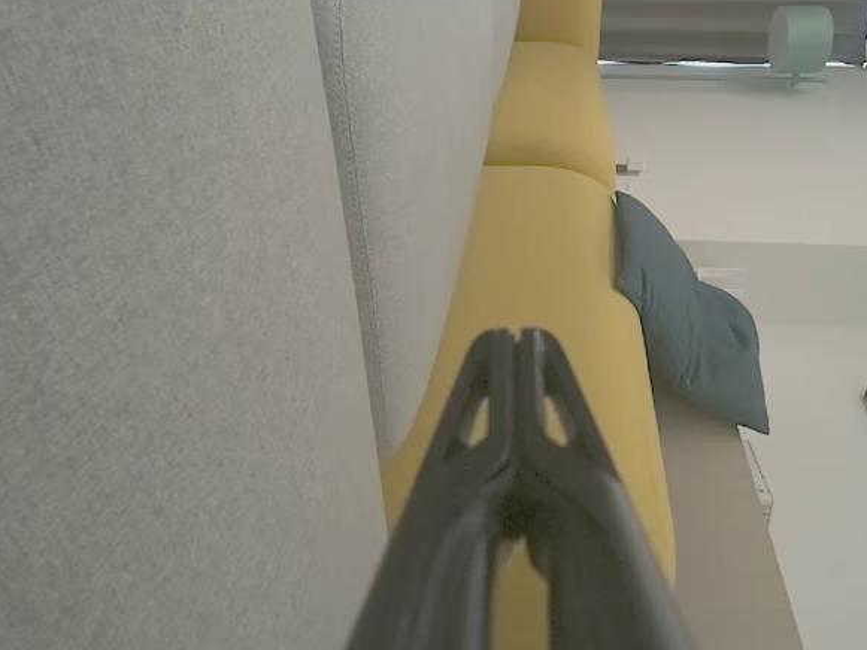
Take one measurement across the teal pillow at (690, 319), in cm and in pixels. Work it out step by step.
Actual size ≈ 47.9 cm
Edges: (648, 209), (731, 423)
Size in the image = sqrt((731 - 648)^2 + (423 - 209)^2) = 230 px
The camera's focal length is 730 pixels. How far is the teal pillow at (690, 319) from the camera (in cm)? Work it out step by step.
Depth = focal length * actual size / size in the image = 730 * 47.9 / 230 = 152.0 cm
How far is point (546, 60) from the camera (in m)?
2.507
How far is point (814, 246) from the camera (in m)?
2.099
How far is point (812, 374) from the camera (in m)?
2.017
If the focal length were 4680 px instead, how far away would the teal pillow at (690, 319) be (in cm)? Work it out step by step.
Depth = focal length * actual size / size in the image = 4680 * 47.9 / 230 = 974.7 cm
